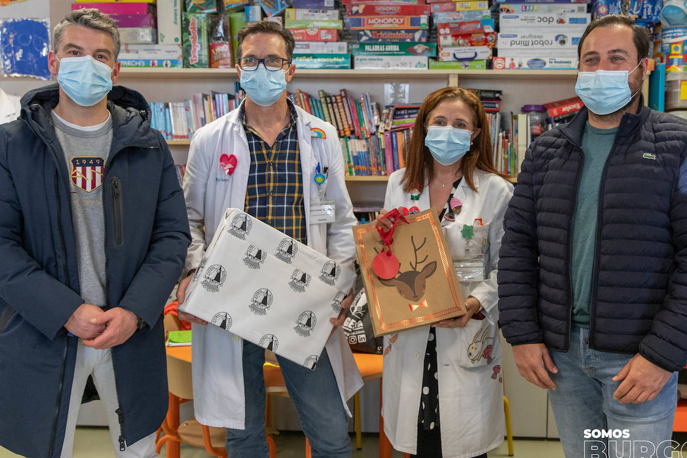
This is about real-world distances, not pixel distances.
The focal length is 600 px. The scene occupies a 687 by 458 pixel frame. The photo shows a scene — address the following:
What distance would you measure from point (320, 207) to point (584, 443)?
3.72 feet

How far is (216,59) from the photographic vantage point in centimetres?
354

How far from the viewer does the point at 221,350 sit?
6.89 ft

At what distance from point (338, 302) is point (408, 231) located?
1.19 feet

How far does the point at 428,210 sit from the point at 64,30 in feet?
4.13

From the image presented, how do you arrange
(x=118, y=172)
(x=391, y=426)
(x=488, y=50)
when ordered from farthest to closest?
1. (x=488, y=50)
2. (x=391, y=426)
3. (x=118, y=172)

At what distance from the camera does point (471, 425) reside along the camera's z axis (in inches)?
79.4

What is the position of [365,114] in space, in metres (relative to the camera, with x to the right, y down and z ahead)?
(0.13, -0.67, 3.53)

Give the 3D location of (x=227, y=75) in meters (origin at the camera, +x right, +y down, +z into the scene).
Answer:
(-0.69, -0.91, 3.59)

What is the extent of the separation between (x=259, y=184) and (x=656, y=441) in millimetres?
1434

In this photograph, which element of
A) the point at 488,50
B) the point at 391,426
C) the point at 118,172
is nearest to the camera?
the point at 118,172

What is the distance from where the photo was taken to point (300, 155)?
2170 millimetres

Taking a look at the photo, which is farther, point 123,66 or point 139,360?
point 123,66

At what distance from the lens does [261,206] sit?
212 cm

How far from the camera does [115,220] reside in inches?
70.5

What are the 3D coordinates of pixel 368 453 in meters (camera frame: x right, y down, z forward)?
(0.13, 1.18, 3.20)

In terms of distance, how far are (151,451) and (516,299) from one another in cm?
122

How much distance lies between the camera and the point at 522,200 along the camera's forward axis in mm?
1834

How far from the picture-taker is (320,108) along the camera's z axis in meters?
3.57

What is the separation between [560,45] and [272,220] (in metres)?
2.19

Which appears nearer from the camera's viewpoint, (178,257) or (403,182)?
(178,257)

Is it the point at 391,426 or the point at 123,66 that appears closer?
the point at 391,426

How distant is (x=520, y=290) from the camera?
1.79 meters
